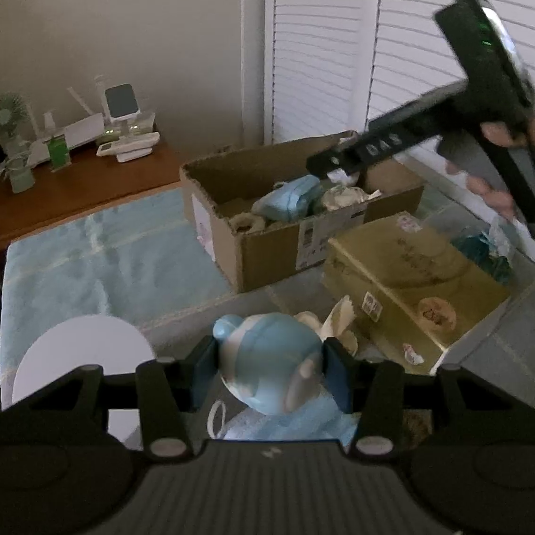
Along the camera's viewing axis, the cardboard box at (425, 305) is 22.3 cm out.
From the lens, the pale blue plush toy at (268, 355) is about 12.5 cm away.
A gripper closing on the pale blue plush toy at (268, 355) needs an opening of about 3.9 cm.
